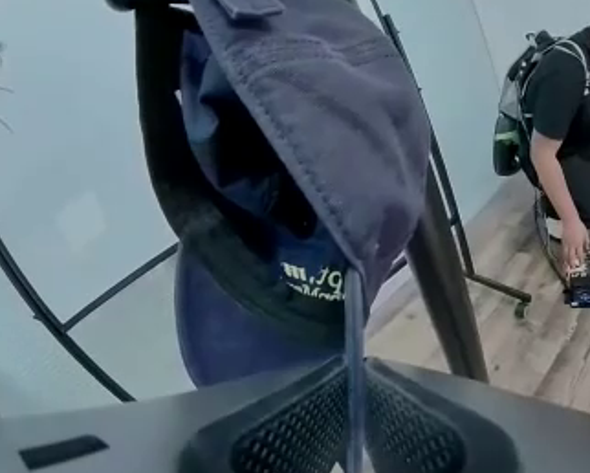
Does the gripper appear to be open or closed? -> Closed or nearly closed.
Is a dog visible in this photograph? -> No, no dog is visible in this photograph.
How much distance separates the camera from the navy cap at (306, 114) (inches)? A rough figure will do. Format: JSON -> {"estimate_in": 4}
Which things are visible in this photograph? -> The photograph shows a navy cap, a gripper with textured pads, a person with a backpack, black framework, a pale wall and a wood-look floor.
Does the surface at (567, 393) lie beyond 49in of the camera? Format: JSON -> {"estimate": false}
